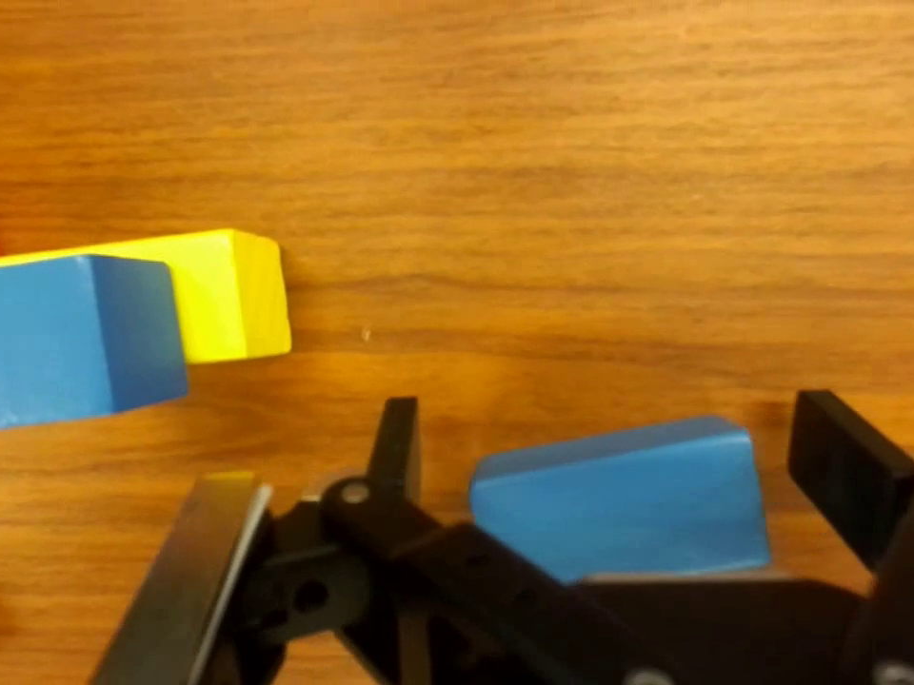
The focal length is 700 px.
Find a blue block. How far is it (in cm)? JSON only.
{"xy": [66, 334], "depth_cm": 12.8}
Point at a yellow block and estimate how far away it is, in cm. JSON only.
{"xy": [227, 272], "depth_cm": 15.4}
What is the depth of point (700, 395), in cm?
17.8
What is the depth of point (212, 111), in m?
0.187
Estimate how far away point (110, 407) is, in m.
0.128
